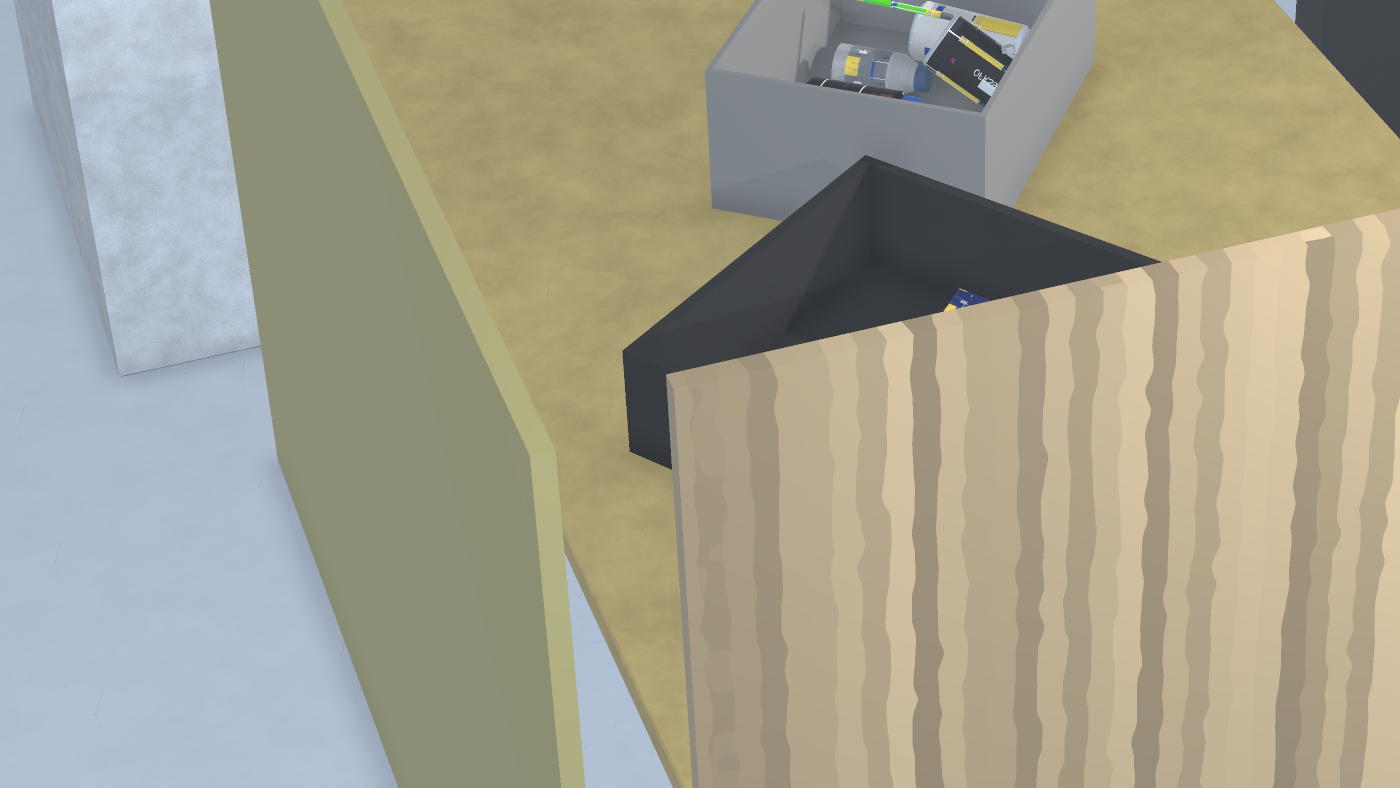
Depth estimate for the bottle near 880,69, please. Tell me briefly.
3.83 m, roughly.
At what distance from the camera does the can near 968,60 appear? Tell me briefly.
Looks like 3.76 m.
Find the depth of pixel 1196,317. Tell me briefly.
2.75 m.
Are the camera and pixel 700,306 separated by more than 7 m?
no
Compute the depth of pixel 766,111 in camera coordinates. Tell me briefly.
That's 3.61 m.
Work out how far pixel 657,520 is from the camera's viewpoint. Tell me briefly.
3.29 m.
Give me the range from the camera to pixel 645,401. Tell me briefly.
About 3.32 m.
